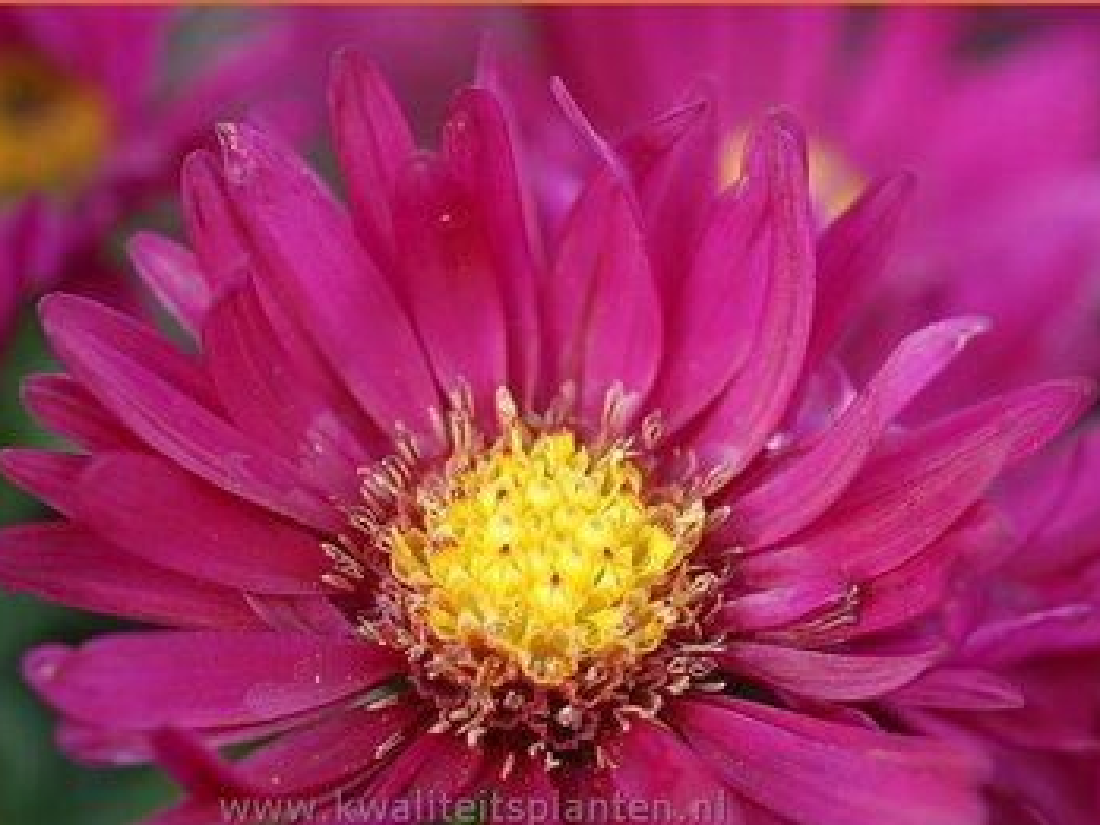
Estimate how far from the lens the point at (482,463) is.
~13.0 centimetres.
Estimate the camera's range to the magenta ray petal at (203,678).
~11.7 centimetres.
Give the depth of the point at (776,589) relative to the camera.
~12.3 centimetres.
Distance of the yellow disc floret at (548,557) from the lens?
~12.9 centimetres.
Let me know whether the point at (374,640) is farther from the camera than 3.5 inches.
Yes.
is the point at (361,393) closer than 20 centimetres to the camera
Yes.
